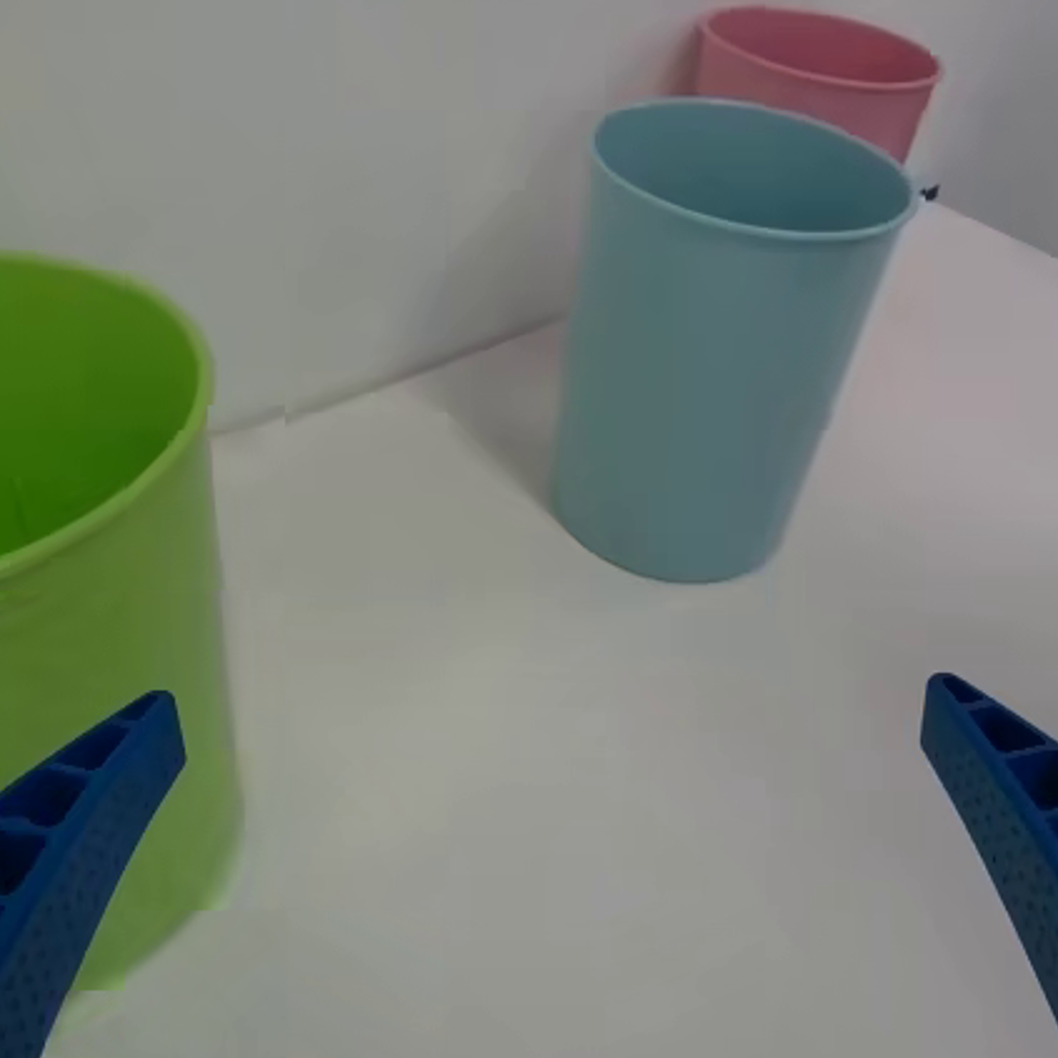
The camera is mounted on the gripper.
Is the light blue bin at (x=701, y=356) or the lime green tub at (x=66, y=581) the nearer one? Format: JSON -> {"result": "lime green tub"}
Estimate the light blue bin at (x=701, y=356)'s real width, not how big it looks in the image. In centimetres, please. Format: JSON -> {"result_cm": 14.5}
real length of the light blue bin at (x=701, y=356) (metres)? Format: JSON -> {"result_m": 0.268}
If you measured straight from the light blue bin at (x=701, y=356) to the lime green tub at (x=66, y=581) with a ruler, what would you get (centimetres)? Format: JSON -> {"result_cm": 30.0}
